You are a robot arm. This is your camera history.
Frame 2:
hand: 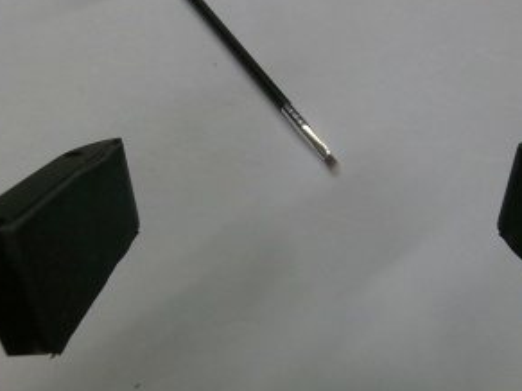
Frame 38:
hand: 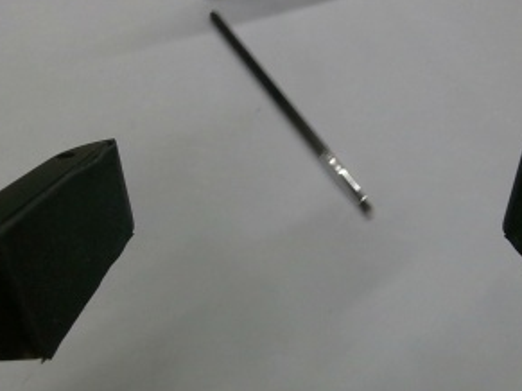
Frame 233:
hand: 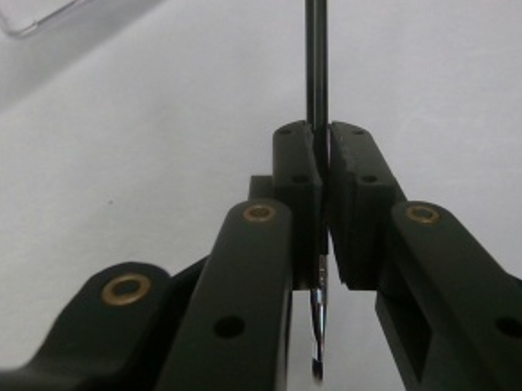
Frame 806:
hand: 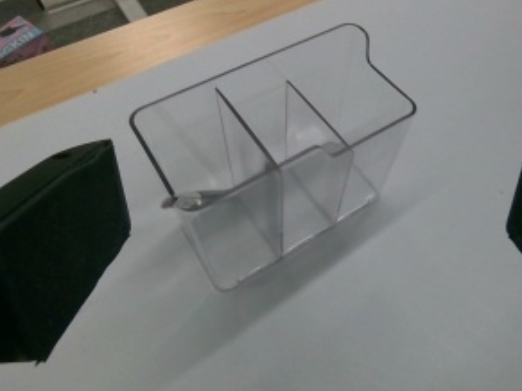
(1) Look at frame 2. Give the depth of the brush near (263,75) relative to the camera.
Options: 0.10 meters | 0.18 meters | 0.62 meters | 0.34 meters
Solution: 0.18 meters
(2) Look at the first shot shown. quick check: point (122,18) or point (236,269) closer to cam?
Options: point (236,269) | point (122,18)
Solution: point (236,269)
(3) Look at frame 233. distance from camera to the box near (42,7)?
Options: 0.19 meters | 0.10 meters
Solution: 0.19 meters
